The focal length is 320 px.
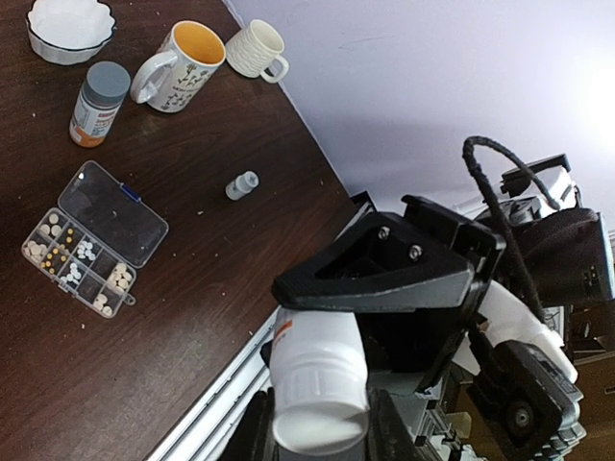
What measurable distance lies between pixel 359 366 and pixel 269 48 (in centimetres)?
66.8

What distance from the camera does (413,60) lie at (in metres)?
0.583

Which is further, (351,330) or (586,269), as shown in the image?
(586,269)

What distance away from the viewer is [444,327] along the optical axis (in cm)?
14.1

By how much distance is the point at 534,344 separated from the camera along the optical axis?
11.6 cm

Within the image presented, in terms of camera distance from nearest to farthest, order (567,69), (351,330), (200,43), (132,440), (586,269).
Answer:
(351,330), (586,269), (132,440), (200,43), (567,69)

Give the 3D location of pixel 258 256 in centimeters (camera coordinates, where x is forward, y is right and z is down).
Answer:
(49.4, -9.0, 2.6)

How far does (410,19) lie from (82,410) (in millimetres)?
822

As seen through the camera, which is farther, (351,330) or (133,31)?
(133,31)

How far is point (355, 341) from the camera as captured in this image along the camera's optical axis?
0.103m

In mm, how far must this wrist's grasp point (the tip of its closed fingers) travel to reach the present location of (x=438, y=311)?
77

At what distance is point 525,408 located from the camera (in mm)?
94

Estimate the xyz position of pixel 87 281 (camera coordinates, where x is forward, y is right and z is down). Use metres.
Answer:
(0.292, -0.250, 0.046)

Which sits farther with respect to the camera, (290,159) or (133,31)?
(290,159)

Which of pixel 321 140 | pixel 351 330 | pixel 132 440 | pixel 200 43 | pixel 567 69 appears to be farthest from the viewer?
pixel 321 140

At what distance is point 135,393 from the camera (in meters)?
0.295

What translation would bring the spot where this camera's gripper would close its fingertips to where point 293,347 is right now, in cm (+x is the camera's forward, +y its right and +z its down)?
(0.3, -0.8, -2.0)

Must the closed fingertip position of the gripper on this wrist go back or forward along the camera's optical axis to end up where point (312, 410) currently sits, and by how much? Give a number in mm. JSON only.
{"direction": "back", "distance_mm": 17}

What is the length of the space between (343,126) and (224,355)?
1.852 ft

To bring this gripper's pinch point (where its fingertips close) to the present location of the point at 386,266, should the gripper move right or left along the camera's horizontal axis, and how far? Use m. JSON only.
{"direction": "right", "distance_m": 0.032}

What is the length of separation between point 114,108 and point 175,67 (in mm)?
108

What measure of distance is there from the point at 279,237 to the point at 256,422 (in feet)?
1.542

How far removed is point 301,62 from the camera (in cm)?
68.9

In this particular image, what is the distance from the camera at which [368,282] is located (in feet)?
0.393

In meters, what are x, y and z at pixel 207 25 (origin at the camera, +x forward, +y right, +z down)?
(0.555, -0.231, -0.454)

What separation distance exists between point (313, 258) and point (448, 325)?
71 millimetres

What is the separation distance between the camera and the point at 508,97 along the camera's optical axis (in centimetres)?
53.1
